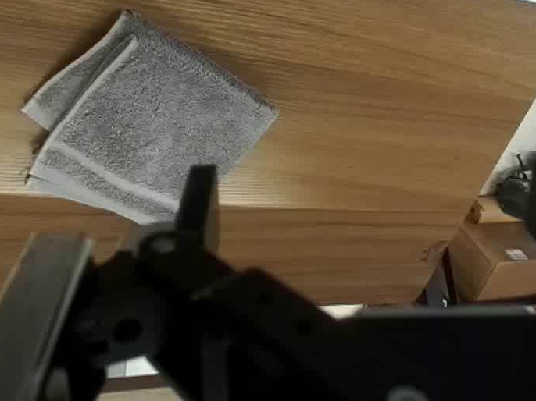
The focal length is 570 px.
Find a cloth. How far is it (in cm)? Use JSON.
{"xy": [144, 111], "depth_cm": 51.6}
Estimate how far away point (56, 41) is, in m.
0.459
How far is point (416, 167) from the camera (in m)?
0.666
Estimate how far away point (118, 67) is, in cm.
48.5
